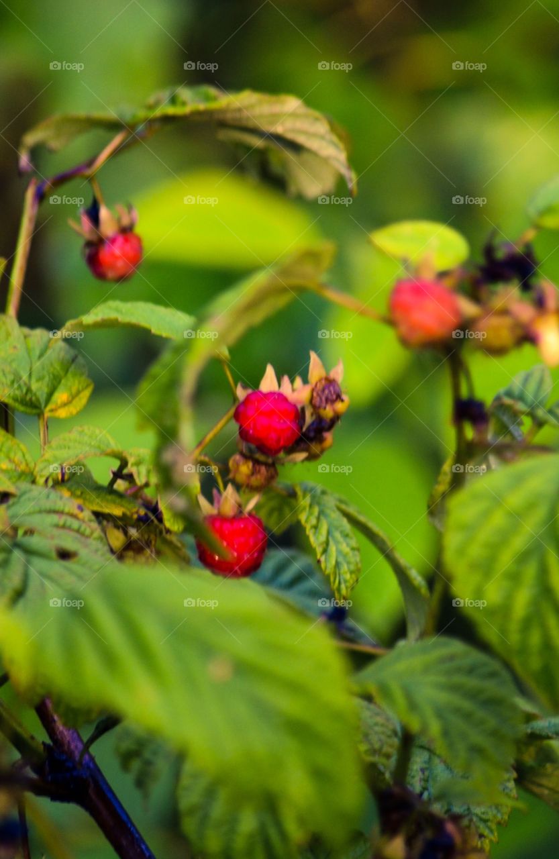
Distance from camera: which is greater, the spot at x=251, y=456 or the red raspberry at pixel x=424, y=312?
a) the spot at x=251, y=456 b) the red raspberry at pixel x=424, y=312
a) the spot at x=251, y=456

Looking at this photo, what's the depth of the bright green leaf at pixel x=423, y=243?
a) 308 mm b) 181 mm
a) 308 mm

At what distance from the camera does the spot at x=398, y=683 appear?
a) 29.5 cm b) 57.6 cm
a) 29.5 cm

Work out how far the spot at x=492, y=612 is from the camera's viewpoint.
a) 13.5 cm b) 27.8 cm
b) 27.8 cm

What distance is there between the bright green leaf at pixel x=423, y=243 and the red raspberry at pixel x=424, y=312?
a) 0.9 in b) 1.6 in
b) 1.6 in

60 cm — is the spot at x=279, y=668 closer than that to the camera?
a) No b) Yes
b) Yes

